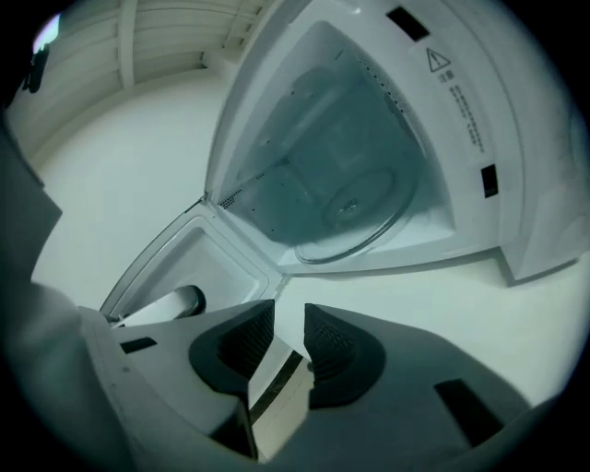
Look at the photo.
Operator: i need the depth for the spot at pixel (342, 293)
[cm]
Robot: It's 18.9 centimeters away.
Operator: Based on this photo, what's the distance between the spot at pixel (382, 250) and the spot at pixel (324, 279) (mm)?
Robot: Around 128 millimeters.
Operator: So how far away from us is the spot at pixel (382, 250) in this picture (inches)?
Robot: Somewhere near 5.2 inches.
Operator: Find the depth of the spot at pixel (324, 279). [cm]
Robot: Somewhere near 23.7 centimeters.
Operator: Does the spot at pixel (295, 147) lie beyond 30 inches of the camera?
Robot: nope
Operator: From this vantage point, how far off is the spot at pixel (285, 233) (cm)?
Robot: Roughly 32.8 centimeters from the viewpoint.
